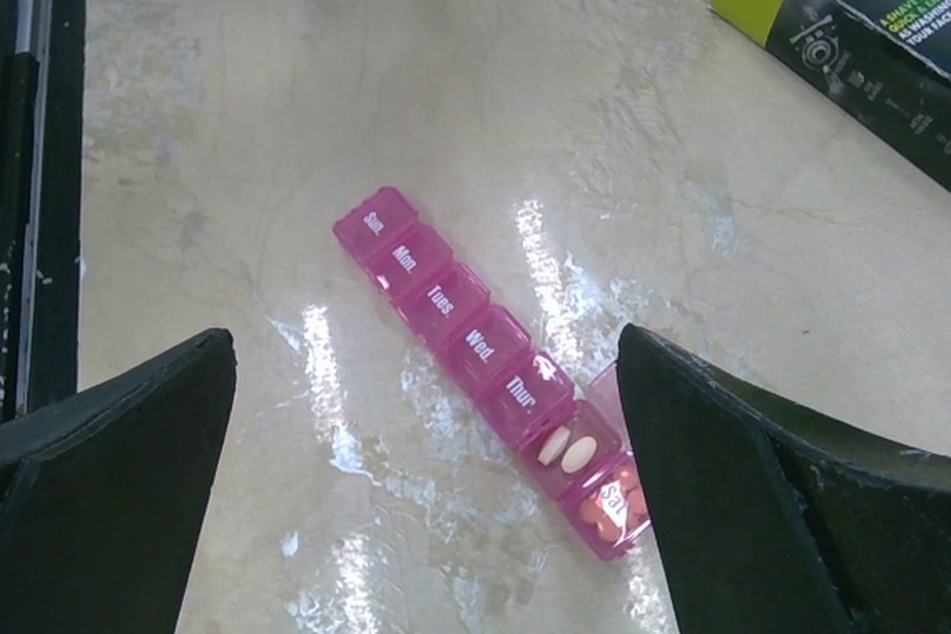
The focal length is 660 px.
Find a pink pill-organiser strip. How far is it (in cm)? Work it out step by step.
Pixel: (562, 440)
Edge pixels: (367, 200), (639, 532)
Size in the image = √((639 − 367)² + (532 − 200)²) = 429 px
True size ≈ 19.5 cm
Depth = focal length × true size ÷ size in the image = 660 × 19.5 ÷ 429 = 30.0 cm
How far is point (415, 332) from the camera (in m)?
0.31
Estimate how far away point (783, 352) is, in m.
0.29
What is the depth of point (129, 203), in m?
0.39
